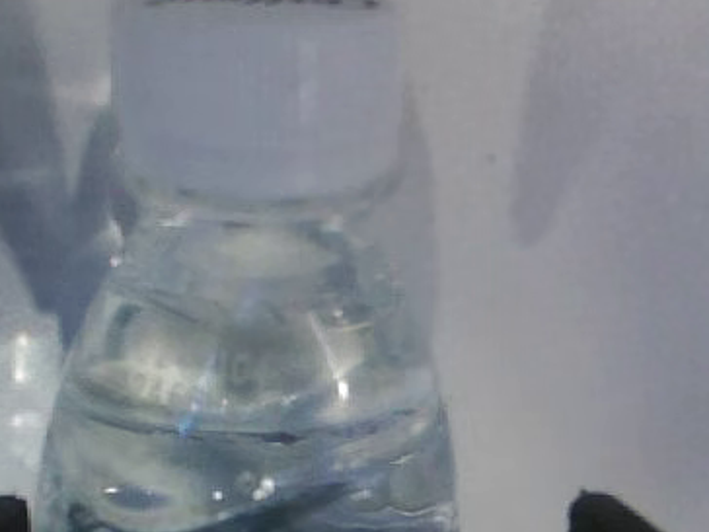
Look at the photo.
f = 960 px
What's the spatial distance between pixel x=507, y=39 and pixel x=69, y=289?
A) 14.5 centimeters B) 7.3 centimeters
B
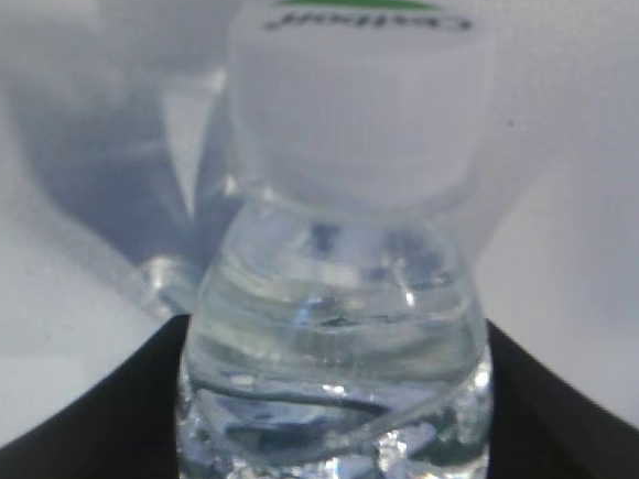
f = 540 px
What's the spatial distance between pixel x=55, y=372 and pixel x=475, y=267?
A) 17.3 centimeters B) 50.8 centimeters C) 29.6 centimeters D) 10.1 centimeters
D
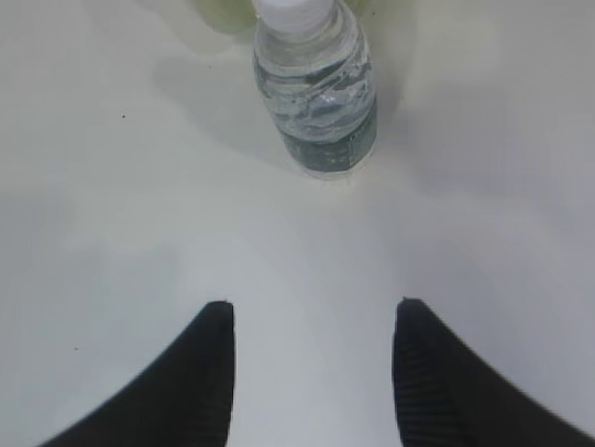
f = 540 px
What's the spatial distance between pixel x=539, y=184 and pixel x=420, y=66?
A) 5.9 centimeters B) 11.0 centimeters C) 20.3 centimeters
B
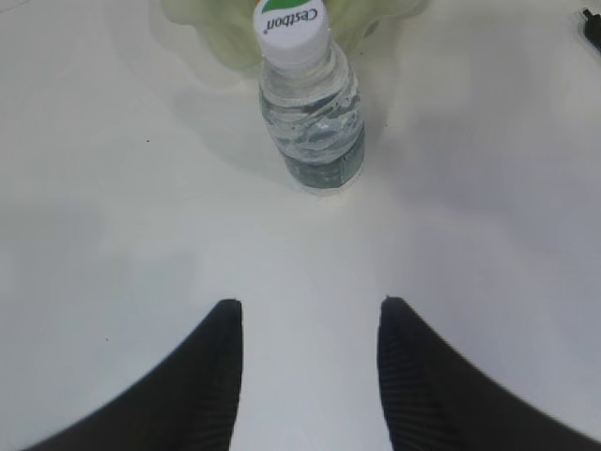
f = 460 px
What's the spatial distance between pixel x=529, y=238 and pixel x=254, y=83?
A) 105.9 centimeters B) 50.9 centimeters C) 220.0 centimeters D) 24.5 centimeters
D
